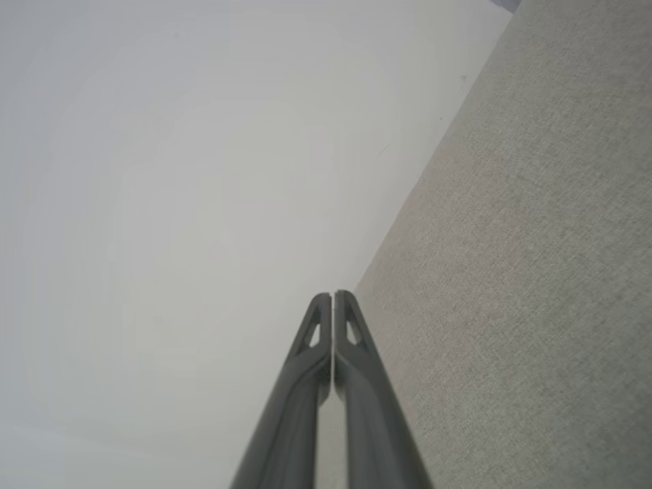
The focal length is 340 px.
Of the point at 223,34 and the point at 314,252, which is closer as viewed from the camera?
the point at 223,34

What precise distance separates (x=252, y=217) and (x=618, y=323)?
0.47 metres

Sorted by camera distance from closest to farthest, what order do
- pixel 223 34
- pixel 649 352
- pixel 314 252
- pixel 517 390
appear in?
1. pixel 649 352
2. pixel 517 390
3. pixel 223 34
4. pixel 314 252

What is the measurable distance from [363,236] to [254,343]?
29.1cm

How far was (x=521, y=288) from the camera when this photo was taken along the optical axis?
20.0 centimetres

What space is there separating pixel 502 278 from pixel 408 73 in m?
0.41

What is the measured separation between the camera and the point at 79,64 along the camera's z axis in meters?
0.43

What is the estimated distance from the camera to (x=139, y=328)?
1.961 feet

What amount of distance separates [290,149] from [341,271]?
0.23 metres

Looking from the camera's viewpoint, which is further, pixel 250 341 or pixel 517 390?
pixel 250 341

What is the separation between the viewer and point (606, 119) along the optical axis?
182 mm

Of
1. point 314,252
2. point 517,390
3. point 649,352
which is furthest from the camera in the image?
point 314,252

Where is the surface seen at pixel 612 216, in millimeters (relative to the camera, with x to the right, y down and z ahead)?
(142, -14, 162)

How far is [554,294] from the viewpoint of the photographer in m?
0.18

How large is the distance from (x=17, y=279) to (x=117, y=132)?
0.30m

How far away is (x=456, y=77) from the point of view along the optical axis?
0.52 metres

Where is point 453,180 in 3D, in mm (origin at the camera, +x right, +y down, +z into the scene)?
(120, -60, 315)

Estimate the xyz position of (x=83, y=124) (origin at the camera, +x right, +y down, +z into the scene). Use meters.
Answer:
(-0.347, -0.171, 0.464)

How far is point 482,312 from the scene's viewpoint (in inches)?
8.72

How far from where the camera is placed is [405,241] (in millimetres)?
366

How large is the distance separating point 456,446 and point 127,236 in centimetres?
53.6

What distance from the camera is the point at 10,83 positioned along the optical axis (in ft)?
1.39

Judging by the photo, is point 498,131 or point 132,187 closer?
point 498,131
